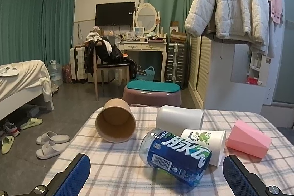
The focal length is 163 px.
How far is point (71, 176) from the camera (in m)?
0.079
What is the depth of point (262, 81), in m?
1.316
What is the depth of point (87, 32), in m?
2.651
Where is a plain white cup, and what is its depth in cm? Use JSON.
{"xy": [179, 117], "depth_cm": 35.2}
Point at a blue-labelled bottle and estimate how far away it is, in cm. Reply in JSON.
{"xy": [177, 156], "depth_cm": 23.4}
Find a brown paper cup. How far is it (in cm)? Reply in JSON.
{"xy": [116, 120], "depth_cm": 41.2}
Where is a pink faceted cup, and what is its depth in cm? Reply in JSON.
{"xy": [248, 141], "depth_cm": 29.8}
